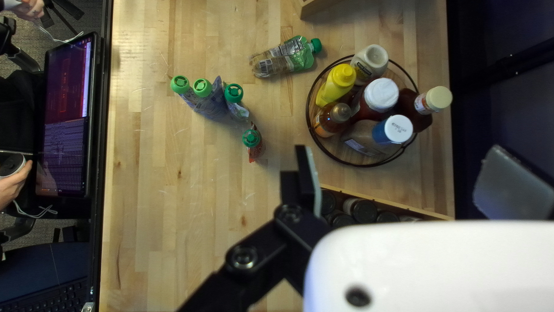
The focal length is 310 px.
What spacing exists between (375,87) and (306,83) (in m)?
0.208

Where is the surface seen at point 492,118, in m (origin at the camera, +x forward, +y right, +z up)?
(0.790, 0.548, 0.096)

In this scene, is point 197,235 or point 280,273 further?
point 197,235

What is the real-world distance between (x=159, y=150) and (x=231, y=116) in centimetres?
17.7

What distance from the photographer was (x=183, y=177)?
673 mm

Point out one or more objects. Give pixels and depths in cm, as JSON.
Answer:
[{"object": "screen", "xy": [66, 114], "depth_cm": 70.1}]

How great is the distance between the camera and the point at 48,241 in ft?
4.757

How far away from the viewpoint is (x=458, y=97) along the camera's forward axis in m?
0.903

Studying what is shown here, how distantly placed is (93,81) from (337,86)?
0.525m

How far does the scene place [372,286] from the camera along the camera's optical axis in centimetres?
7.4

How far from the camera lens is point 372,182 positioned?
0.682m

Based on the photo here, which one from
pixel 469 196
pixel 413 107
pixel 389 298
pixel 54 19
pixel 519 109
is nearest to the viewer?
pixel 389 298

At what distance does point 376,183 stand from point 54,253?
0.879 metres

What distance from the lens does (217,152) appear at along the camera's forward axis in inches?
26.68

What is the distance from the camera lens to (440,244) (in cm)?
8.4

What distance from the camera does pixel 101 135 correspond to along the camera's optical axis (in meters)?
0.674

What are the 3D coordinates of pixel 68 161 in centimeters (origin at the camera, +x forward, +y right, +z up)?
(68.1, -46.7, -1.3)

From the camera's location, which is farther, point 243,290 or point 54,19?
point 54,19
